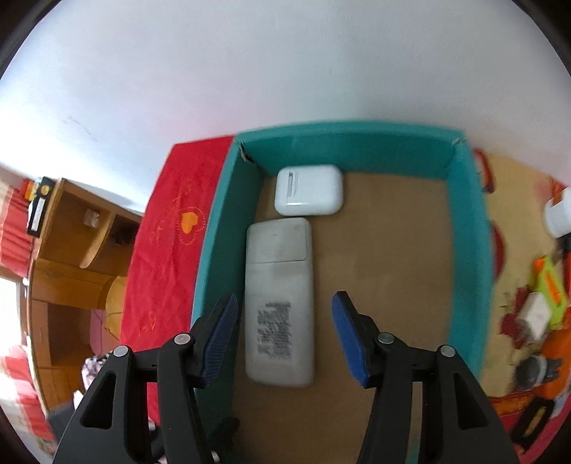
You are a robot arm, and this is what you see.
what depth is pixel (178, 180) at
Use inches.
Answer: 10.0 inches.
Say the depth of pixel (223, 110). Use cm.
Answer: 20.7 centimetres.
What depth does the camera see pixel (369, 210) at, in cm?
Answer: 16.7 centimetres.
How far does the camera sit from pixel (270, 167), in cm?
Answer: 19.0 centimetres.
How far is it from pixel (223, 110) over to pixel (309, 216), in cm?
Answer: 15.5 centimetres.
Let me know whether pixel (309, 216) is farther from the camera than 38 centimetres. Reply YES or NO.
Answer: NO.
